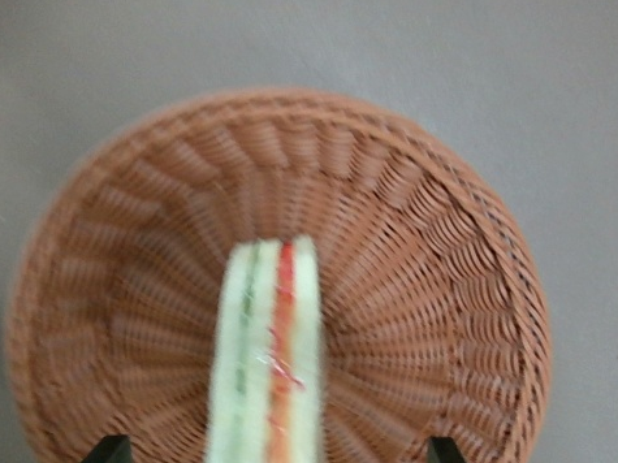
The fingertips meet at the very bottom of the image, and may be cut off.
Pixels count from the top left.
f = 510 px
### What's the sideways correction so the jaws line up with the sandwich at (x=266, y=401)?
1.2 centimetres to the left

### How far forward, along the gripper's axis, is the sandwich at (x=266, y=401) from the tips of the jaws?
about 6.1 centimetres

